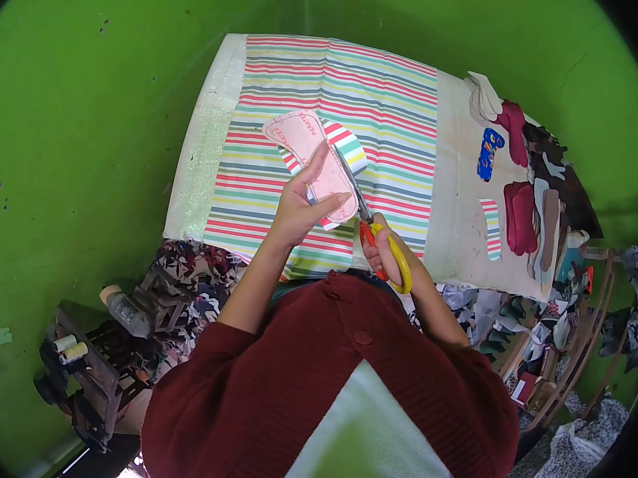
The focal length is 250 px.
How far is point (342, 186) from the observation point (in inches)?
12.16

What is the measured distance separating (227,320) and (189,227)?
0.938ft

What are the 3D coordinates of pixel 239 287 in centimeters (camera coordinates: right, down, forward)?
(-11.0, 6.8, 32.3)

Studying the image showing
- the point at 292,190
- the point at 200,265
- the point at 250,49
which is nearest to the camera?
the point at 292,190

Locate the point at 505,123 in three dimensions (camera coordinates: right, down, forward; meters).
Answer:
(0.567, -0.340, 0.515)

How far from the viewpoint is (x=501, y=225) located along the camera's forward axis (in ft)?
1.762

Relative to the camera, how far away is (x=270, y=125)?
0.299m

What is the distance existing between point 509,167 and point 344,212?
1.947ft

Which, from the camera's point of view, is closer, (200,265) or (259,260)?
(259,260)

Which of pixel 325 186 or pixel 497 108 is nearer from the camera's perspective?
pixel 325 186

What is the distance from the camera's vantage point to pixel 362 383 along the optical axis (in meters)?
0.184

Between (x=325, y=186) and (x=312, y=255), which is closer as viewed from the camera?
(x=325, y=186)

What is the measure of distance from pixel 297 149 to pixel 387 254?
173mm

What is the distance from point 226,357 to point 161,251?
4.033ft

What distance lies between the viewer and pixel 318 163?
0.970 ft

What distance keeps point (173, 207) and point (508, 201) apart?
2.849 feet

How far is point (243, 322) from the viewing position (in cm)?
31.8

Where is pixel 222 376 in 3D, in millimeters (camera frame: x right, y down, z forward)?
(-91, 135, 198)

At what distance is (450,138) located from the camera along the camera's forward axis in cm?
53.1

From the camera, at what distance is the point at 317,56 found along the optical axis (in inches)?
19.73

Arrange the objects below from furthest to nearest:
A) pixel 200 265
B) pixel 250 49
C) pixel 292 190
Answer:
1. pixel 200 265
2. pixel 250 49
3. pixel 292 190

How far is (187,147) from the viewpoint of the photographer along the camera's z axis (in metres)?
0.494

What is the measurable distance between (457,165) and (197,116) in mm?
663
